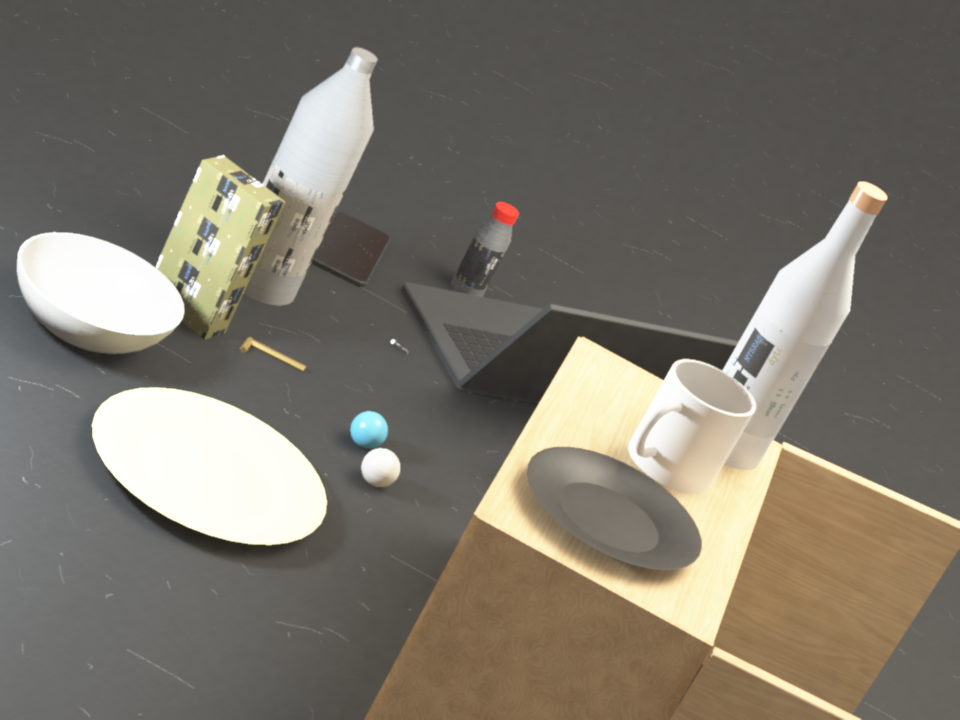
How far into the scene is the box at <217, 243>, counting from the camera in metres? No need to be exact. Leave out the unit.
2.7
Estimate the camera's range to the mug at <691, 426>. Report lengths in metres. No need to be exact. Leave out the unit.
2.3
How far is the bottle at <485, 251> from where the picture was taken in metres? No need to be exact. Leave out the unit.
3.1
If you measured straight from the bottle at <485, 251> to the mug at <691, 426> with a ruler, what would you get in metres? No need to be exact. Leave out the unit.
0.8
How far does the camera sit from the phone at <350, 249> in metres? No need to be exact. Leave out the unit.
3.1
is the spot at <19, 713> further away than 1.2 m from cam
yes
The spot at <597, 2> vs the spot at <375, 417>: is the first one nearer the camera?
no
